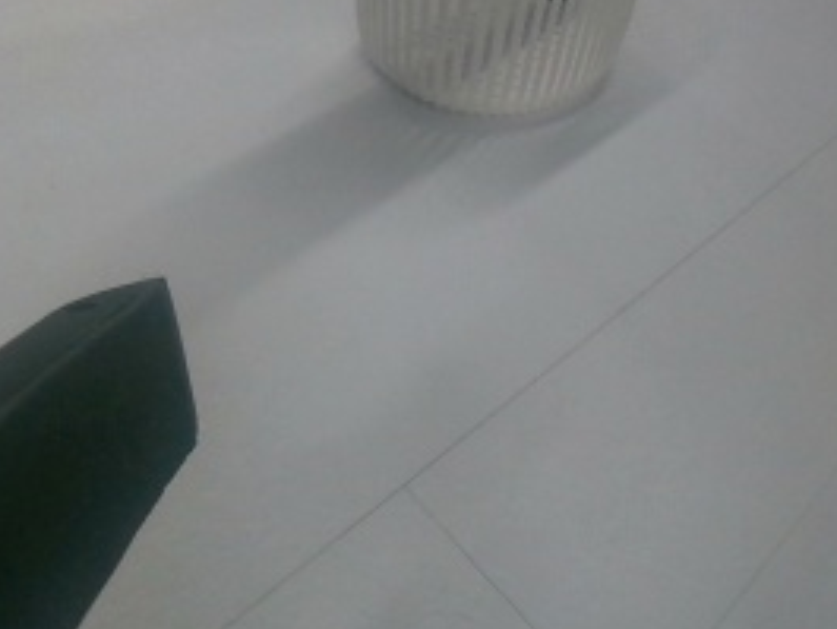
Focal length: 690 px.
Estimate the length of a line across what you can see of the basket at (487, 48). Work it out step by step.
Actual size: about 11.3 cm
Edges: (361, 52), (617, 52)
Size in the image = 617 - 361 = 256 px
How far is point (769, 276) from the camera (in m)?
0.277
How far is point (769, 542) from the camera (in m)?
0.217
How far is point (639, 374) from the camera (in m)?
0.243
